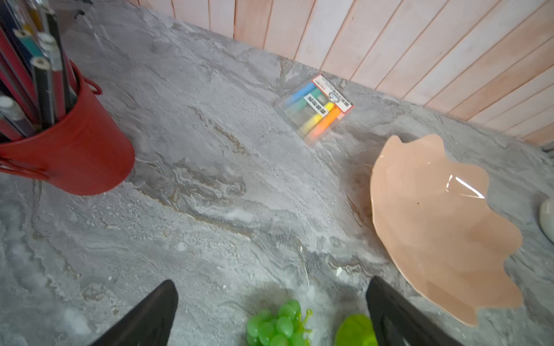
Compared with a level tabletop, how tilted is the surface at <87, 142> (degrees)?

88 deg

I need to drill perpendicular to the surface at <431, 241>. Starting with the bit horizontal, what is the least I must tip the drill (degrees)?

74 deg

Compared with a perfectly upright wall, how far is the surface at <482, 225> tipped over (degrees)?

37 deg

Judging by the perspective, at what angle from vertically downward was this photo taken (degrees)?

28 deg

